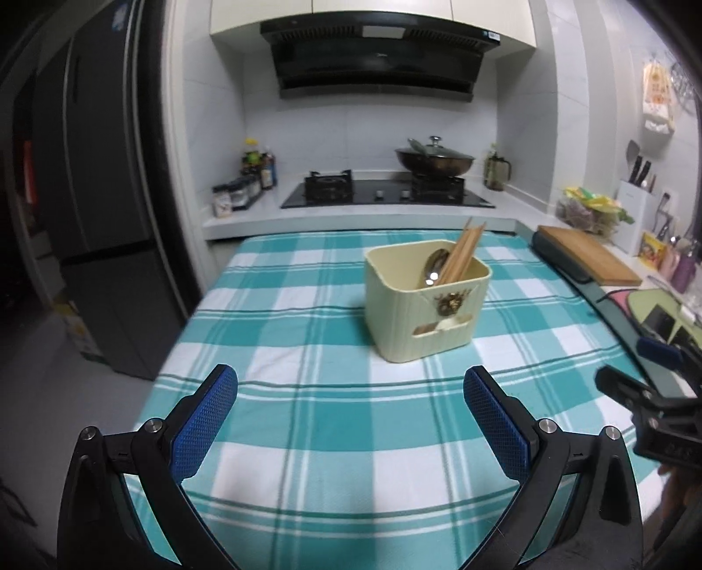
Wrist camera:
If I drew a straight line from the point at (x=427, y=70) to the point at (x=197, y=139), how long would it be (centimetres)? Best guess: 94.6 cm.
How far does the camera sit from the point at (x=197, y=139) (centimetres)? Its depth is about 66.7 cm.
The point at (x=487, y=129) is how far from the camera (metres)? Maybe 1.071 m.
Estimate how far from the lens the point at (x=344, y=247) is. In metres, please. Around 0.697 m.
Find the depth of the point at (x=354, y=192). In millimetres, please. The camera is 967 mm from the point at (x=354, y=192).
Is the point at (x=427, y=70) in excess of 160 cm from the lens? No.
